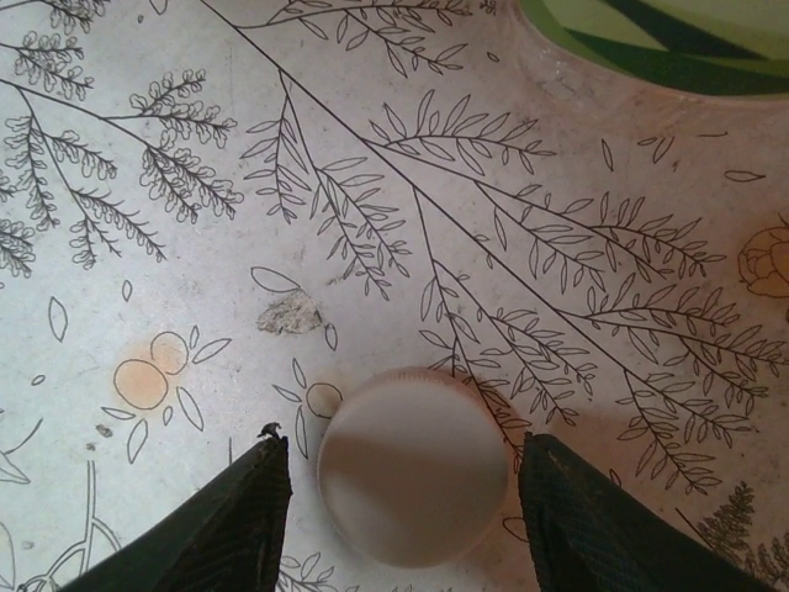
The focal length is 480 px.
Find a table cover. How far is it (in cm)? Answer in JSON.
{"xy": [185, 184], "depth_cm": 10.8}
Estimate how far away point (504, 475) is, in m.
0.10
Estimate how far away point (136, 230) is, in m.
0.11
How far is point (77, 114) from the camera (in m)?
0.11
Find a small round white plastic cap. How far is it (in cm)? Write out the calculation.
Pixel: (412, 468)
Edges: (362, 384), (464, 553)
Size in pixels = sqrt((464 - 362)^2 + (553 - 384)^2) = 197 px
True size: about 3.9 cm
Depth = focal length * true size / size in pixels = 480 * 3.9 / 197 = 9.5 cm
